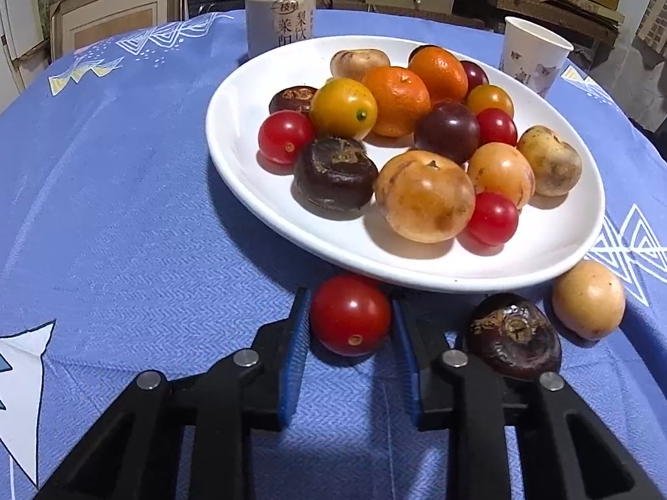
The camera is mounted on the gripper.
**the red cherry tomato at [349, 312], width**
It measures about 2.8cm.

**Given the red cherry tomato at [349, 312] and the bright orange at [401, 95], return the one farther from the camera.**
The farther one is the bright orange.

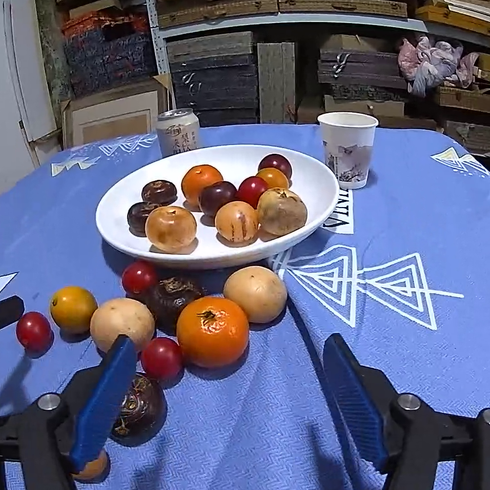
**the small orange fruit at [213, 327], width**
It measures about 4.3cm.

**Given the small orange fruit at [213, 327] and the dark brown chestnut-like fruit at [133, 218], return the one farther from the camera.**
The farther one is the dark brown chestnut-like fruit.

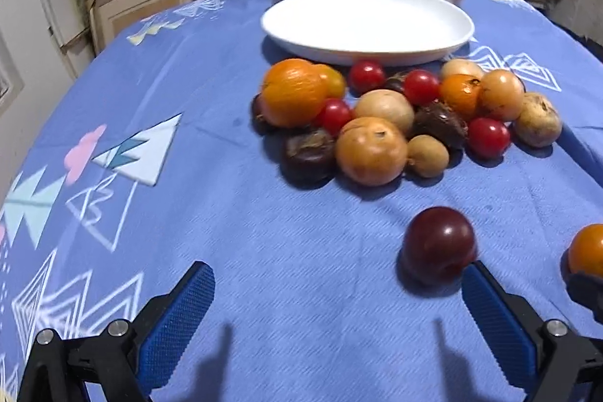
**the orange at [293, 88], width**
It measures about 4.4cm.

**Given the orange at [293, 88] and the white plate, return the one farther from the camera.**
The farther one is the white plate.

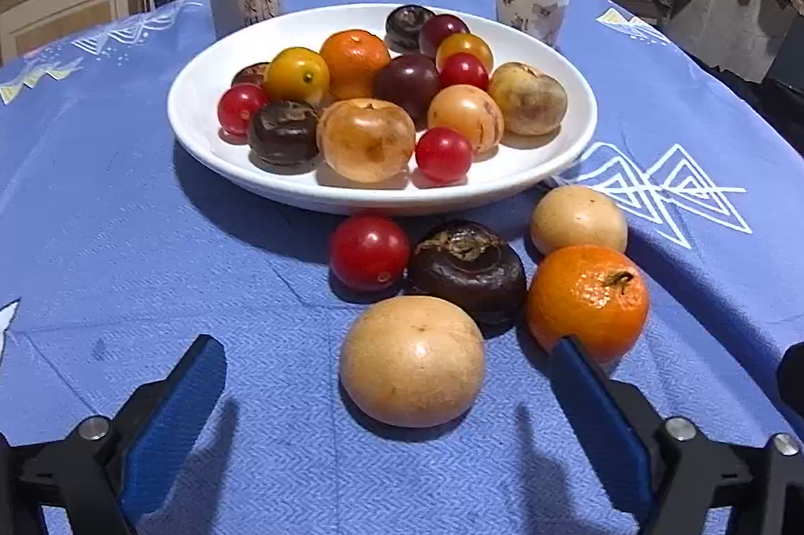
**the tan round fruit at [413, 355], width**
It measures about 4.3cm.

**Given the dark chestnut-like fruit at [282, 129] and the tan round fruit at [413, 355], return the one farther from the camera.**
The farther one is the dark chestnut-like fruit.

